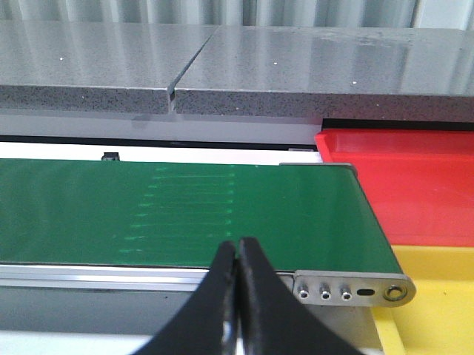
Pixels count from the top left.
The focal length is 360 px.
Q: to get to the yellow tray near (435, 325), which way does the gripper go and how far on each axis
A. 6.1 inches to the left, 5.8 inches down and 5.2 inches forward B. 6.1 inches to the right, 5.8 inches down and 5.2 inches forward C. 6.1 inches to the right, 5.8 inches up and 5.2 inches forward D. 6.1 inches to the left, 5.8 inches up and 5.2 inches forward
A: B
Q: What is the fingertip distance to the green conveyor belt?
A. 39.7 inches B. 19.3 inches C. 9.4 inches D. 81.6 inches
A: C
